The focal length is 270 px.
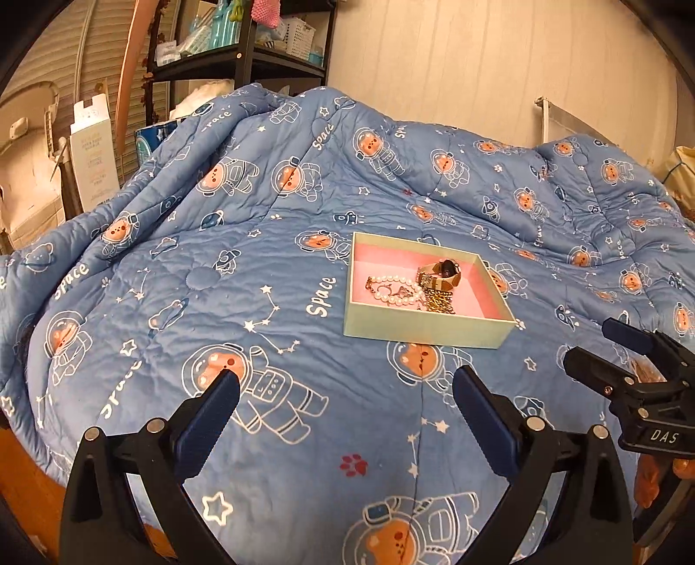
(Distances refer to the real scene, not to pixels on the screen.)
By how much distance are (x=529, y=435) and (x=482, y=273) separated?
0.332 meters

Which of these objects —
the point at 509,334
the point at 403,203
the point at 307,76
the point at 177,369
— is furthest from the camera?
the point at 307,76

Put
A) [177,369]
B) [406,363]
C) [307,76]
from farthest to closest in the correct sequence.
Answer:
[307,76] → [406,363] → [177,369]

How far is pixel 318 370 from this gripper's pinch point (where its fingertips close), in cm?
11.7

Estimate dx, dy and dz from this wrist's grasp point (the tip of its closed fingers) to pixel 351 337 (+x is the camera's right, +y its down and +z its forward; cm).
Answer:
(0.5, 1.2, 14.9)

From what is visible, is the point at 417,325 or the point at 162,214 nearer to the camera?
the point at 417,325

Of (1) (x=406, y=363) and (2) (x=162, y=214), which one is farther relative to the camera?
(2) (x=162, y=214)

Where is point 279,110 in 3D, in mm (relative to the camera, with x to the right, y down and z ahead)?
(-129, -352, 415)

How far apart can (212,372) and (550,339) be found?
43.4cm

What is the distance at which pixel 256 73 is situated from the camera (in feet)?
2.913

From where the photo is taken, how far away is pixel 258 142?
1.317 feet

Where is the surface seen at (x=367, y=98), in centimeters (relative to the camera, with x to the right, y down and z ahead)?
(10.8, -103.0, 113.2)

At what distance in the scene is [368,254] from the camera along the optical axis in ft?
1.255

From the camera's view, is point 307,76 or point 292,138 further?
point 307,76

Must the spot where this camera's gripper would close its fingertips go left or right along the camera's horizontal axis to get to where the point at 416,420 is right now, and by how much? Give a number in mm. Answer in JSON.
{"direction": "right", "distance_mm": 62}

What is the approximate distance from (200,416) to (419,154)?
24.66 inches

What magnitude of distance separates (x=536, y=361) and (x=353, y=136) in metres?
0.526

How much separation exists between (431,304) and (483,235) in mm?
320

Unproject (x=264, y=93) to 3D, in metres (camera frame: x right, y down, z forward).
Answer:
(-0.235, -0.573, 0.580)

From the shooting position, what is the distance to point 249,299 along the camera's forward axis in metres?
0.298

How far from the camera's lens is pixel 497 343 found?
0.283 m

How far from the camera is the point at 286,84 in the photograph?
3.677 ft

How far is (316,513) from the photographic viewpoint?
13.7 centimetres

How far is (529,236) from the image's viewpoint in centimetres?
54.0

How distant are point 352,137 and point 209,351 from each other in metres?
0.487

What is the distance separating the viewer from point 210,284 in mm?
308

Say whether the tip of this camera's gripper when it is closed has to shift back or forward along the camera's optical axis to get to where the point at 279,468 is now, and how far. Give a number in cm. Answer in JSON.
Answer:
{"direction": "forward", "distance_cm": 3.0}
